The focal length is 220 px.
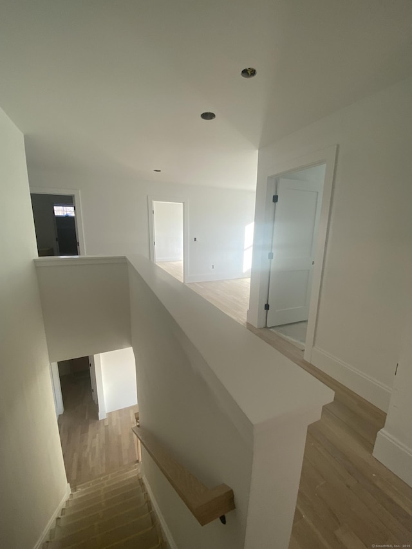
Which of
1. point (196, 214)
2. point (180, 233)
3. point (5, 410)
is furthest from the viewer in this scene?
point (180, 233)

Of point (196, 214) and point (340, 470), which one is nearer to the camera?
point (340, 470)

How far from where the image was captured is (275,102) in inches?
68.8

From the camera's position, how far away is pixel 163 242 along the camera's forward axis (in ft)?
28.1

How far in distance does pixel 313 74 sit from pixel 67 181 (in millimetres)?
4276

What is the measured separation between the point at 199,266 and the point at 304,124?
150 inches

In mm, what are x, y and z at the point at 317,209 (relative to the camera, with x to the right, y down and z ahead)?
(1553, -904, 3037)

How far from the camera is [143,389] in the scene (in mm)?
2281

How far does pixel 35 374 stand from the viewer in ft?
7.07

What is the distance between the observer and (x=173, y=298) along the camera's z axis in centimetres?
124

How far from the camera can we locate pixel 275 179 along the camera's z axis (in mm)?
2775

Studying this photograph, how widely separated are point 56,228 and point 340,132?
24.4ft

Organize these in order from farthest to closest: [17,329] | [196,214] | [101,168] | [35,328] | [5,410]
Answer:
1. [196,214]
2. [101,168]
3. [35,328]
4. [17,329]
5. [5,410]

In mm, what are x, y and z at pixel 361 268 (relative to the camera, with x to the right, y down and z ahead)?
(1306, -54, 1835)

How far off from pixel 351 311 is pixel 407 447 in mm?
972

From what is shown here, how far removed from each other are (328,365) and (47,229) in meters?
7.77

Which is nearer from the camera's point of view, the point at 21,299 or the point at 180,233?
the point at 21,299

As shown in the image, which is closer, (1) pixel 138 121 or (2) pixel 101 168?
(1) pixel 138 121

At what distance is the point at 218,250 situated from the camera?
225 inches

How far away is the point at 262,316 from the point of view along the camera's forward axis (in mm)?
3104

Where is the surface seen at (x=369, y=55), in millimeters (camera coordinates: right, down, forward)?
(946, -1268, 1262)

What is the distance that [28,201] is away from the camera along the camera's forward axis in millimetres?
2422

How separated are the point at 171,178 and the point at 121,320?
3.02m
